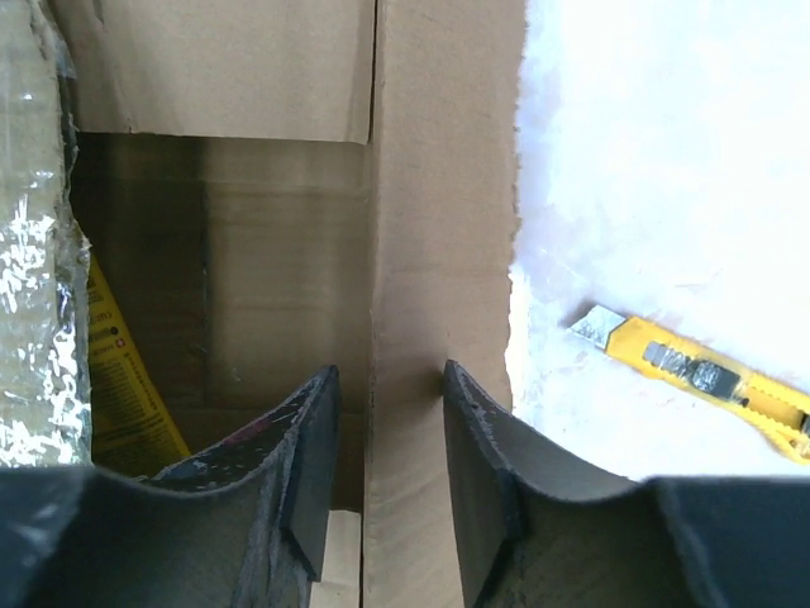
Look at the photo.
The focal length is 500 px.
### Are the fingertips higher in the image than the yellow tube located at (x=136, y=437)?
Yes.

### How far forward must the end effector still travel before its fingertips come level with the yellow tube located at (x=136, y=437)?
7 mm.

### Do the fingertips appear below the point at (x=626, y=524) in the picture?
No.

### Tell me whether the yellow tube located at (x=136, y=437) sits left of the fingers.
Yes.

